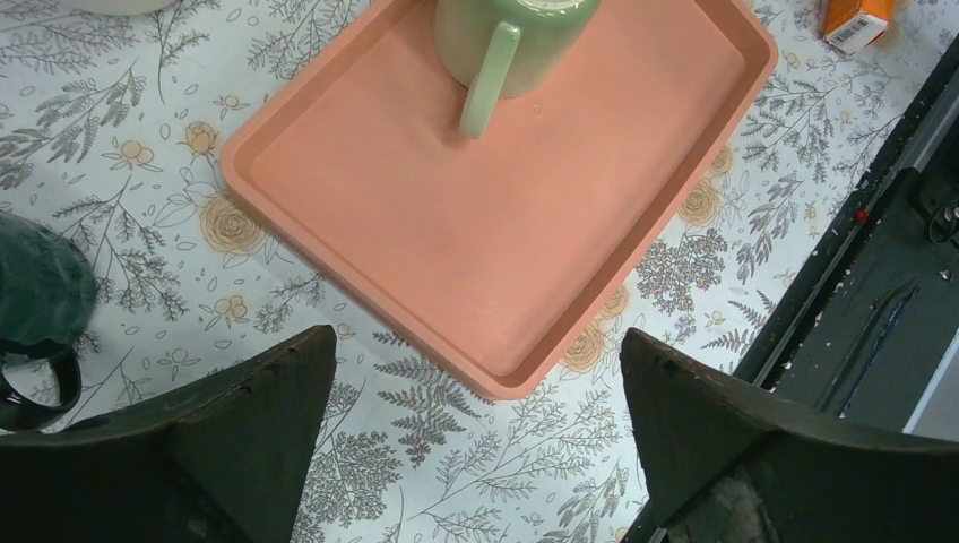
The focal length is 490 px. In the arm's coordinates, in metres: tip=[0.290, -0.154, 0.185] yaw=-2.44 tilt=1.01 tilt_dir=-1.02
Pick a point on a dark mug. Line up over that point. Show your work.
Dark mug: pixel (48, 285)
Where the gripper would land: (425, 336)
Error right in the picture ≈ -0.184 m
Error up in the picture ≈ 0.025 m
Picture right, in the arm's axes = (cos(yaw), sin(yaw)) = (cos(-2.44), sin(-2.44)) = (-0.764, -0.645)
Picture up, in the arm's axes = (-sin(yaw), cos(yaw)) = (0.645, -0.764)
Move = error right × picture right + error up × picture up = -0.184 × (-0.764, -0.645) + 0.025 × (0.645, -0.764) = (0.157, 0.100) m
Target = tip + move = (0.290, -0.154) + (0.157, 0.100) = (0.447, -0.054) m
Length of the move = √(0.157² + 0.100²) = 0.186 m
Lined up already (within 0.02 m)? 0.186 ≥ 0.02, so no
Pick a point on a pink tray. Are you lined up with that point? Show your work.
Pink tray: pixel (481, 236)
Where the gripper would land: (425, 336)
Error right in the picture ≈ 0.038 m
Error up in the picture ≈ 0.064 m
Picture right, in the arm's axes = (cos(yaw), sin(yaw)) = (cos(-2.44), sin(-2.44)) = (-0.764, -0.645)
Picture up, in the arm's axes = (-sin(yaw), cos(yaw)) = (0.645, -0.764)
Move = error right × picture right + error up × picture up = 0.038 × (-0.764, -0.645) + 0.064 × (0.645, -0.764) = (0.012, -0.073) m
Target = tip + move = (0.290, -0.154) + (0.012, -0.073) = (0.302, -0.227) m
Length of the move = √(0.012² + (-0.073)²) = 0.074 m
Lined up (within 0.02 m)? 0.074 ≥ 0.02, so no
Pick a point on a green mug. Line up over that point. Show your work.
Green mug: pixel (504, 40)
Where the gripper would land: (425, 336)
Error right in the picture ≈ 0.033 m
Error up in the picture ≈ 0.150 m
Picture right, in the arm's axes = (cos(yaw), sin(yaw)) = (cos(-2.44), sin(-2.44)) = (-0.764, -0.645)
Picture up, in the arm's axes = (-sin(yaw), cos(yaw)) = (0.645, -0.764)
Move = error right × picture right + error up × picture up = 0.033 × (-0.764, -0.645) + 0.150 × (0.645, -0.764) = (0.072, -0.136) m
Target = tip + move = (0.290, -0.154) + (0.072, -0.136) = (0.362, -0.290) m
Length of the move = √(0.072² + (-0.136)²) = 0.154 m
Lined up already (within 0.02 m)? 0.154 ≥ 0.02, so no
